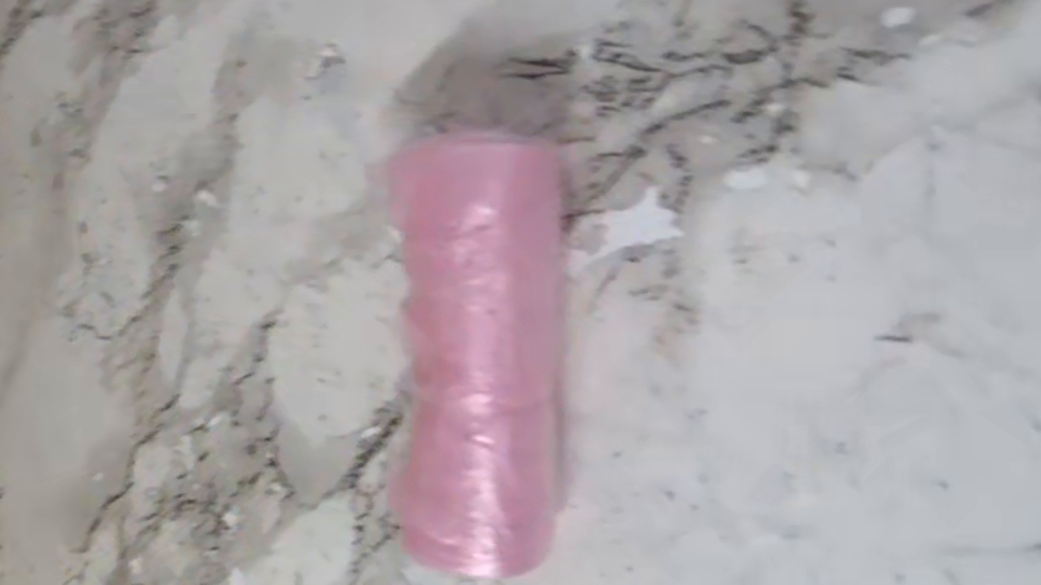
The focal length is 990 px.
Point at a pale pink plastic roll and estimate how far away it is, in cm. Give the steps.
Pixel: (474, 186)
Opposite edges: (475, 134), (481, 576)
Size in the image = sqrt((481 - 475)^2 + (576 - 134)^2) = 442 px
Physical size ≈ 10.0 cm
Distance = focal length * physical size / size in the image = 990 * 10.0 / 442 = 22.4 cm
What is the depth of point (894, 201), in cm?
22.0
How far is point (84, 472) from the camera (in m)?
0.354
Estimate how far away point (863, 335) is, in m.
0.225
